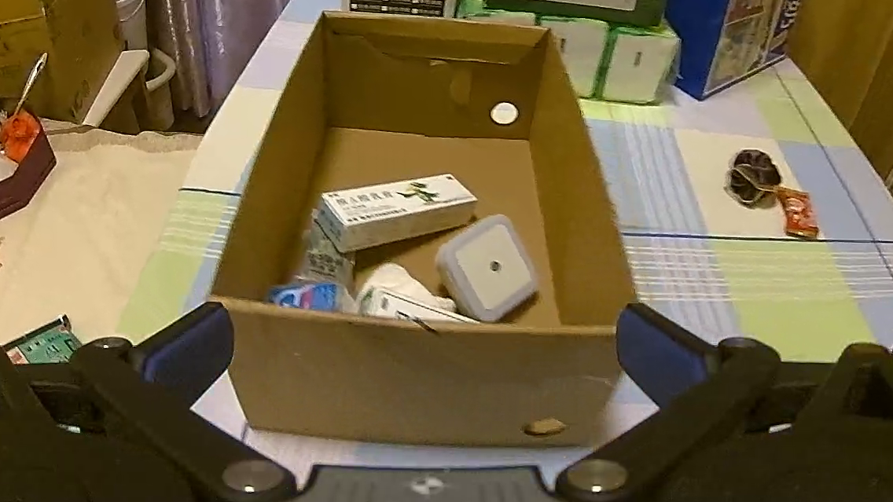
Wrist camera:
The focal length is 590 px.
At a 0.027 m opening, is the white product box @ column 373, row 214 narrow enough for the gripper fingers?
no

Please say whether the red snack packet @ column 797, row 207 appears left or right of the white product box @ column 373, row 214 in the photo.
right

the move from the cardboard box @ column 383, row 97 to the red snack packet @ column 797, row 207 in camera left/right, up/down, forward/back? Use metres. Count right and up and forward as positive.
[0.436, -0.112, -0.052]

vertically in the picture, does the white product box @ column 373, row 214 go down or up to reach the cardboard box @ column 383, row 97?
up

